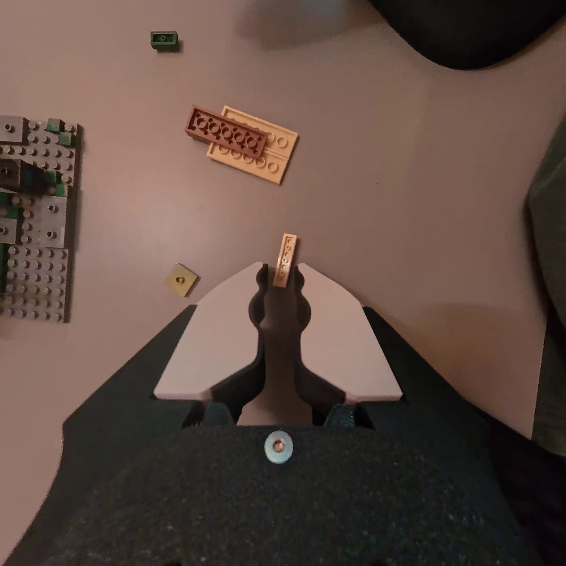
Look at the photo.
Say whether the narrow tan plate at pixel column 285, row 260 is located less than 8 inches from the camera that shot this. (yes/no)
Yes
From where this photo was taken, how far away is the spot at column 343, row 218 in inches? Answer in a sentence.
The spot at column 343, row 218 has a depth from the camera of 6 inches.
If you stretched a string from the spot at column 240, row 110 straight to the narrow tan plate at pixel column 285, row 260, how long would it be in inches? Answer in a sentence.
The vector from the spot at column 240, row 110 to the narrow tan plate at pixel column 285, row 260 has a length of 4 inches.
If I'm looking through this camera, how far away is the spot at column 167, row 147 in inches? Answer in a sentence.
The distance between the lens and the spot at column 167, row 147 is 6 inches.
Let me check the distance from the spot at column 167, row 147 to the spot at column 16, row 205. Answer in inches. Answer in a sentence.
The 3D distance between the spot at column 167, row 147 and the spot at column 16, row 205 comes to 4 inches.
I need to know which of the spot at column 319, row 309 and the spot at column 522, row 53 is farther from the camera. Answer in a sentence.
Seen from the camera, of the spot at column 319, row 309 and the spot at column 522, row 53 the further one is the spot at column 522, row 53.
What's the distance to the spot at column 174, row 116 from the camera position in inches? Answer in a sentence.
Along the camera's viewing axis, the spot at column 174, row 116 is 6 inches out.
